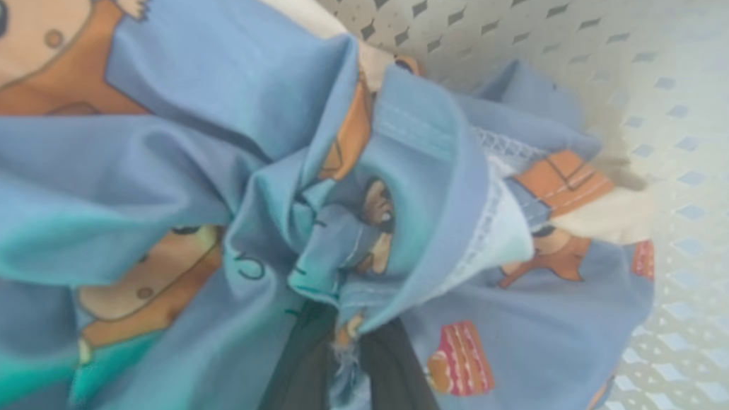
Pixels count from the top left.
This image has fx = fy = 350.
Prompt: I want to know how far the point at (679,223) is from the camera.
Response: 133 millimeters.

Prompt: At what distance from the camera does the point at (665,198) appear?
Response: 132 millimeters.

Prompt: Now find how far the point at (680,219) is from the point at (693,274).
Response: 24 millimeters.

Prompt: Tell me the distance from the viewpoint to the point at (693,274).
Response: 135 millimeters.

Prompt: I'm wondering how far the point at (665,198) is from the point at (679,223).
Response: 12 millimeters.

Prompt: i need the depth for the point at (680,219)
Response: 132 millimeters.

